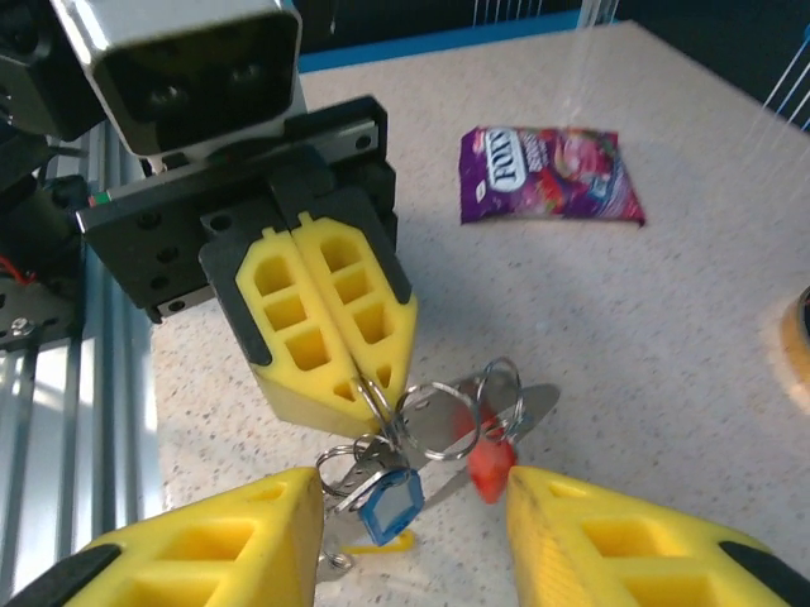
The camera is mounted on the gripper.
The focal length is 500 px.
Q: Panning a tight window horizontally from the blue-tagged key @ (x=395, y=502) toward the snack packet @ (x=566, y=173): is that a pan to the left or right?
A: Right
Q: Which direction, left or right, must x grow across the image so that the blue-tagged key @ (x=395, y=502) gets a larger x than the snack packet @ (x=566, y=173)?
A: Left
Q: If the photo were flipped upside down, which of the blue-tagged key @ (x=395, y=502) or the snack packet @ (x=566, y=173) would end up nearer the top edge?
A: The blue-tagged key
